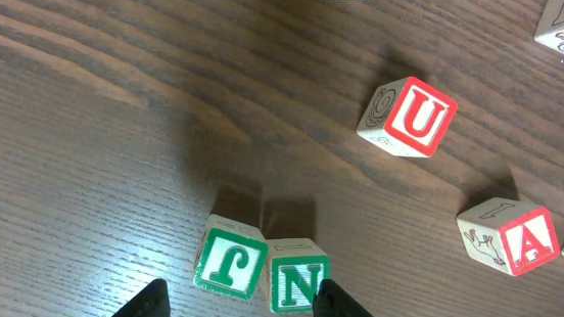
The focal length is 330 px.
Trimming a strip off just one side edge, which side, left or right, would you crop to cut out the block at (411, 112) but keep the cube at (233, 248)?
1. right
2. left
1
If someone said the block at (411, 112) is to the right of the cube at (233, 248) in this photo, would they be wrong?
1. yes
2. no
2
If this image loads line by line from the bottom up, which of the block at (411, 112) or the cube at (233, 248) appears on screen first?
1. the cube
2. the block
1
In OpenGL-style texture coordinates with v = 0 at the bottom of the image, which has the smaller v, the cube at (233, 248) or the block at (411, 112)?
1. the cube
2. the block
1
